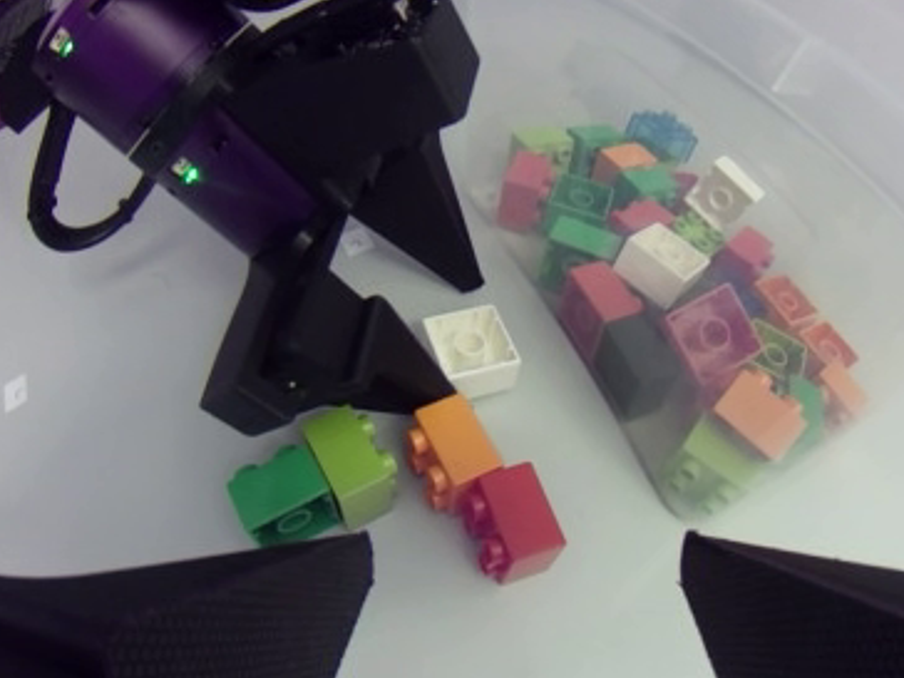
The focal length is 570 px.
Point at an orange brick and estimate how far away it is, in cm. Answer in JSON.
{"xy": [453, 448], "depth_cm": 18.9}
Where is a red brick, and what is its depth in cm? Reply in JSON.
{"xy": [515, 520], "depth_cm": 17.8}
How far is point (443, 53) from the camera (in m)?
0.121
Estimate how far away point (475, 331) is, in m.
0.231
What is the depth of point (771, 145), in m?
0.108
